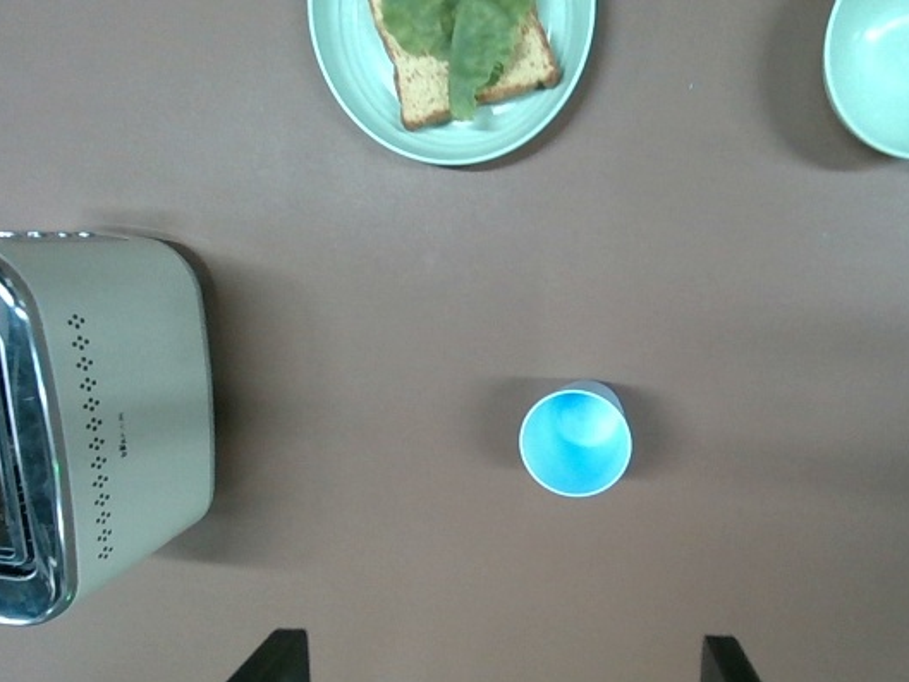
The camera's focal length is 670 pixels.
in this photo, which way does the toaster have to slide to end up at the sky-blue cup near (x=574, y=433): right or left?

right

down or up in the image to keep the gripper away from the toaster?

down

